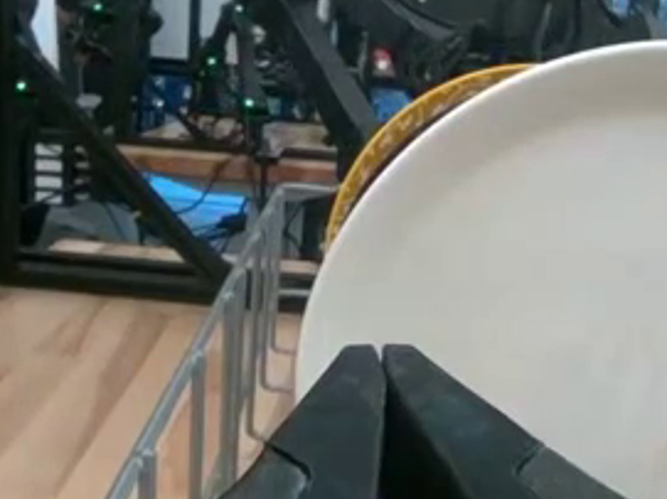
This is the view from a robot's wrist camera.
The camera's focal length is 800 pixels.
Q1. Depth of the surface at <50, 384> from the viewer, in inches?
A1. 22.7 in

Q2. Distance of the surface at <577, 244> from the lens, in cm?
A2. 26.4 cm

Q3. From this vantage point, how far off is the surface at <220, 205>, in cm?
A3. 218.8 cm

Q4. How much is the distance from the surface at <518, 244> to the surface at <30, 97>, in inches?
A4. 24.2 in

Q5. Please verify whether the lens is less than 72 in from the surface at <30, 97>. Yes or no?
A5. yes

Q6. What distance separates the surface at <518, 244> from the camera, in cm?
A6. 26.3 cm

